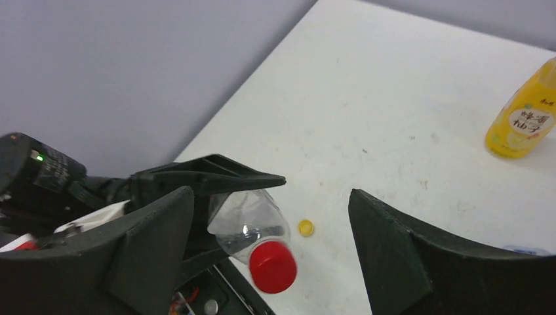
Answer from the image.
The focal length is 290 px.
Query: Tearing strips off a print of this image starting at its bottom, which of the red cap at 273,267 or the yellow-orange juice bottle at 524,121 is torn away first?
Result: the red cap
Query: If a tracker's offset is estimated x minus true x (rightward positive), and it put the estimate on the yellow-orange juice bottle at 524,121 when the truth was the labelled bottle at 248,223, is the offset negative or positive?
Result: positive
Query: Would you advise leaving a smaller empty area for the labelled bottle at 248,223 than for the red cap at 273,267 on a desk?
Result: no
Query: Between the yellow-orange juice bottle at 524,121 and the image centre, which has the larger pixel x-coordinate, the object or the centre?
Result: the object
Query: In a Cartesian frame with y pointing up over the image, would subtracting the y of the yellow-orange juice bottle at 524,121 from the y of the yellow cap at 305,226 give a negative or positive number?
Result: negative
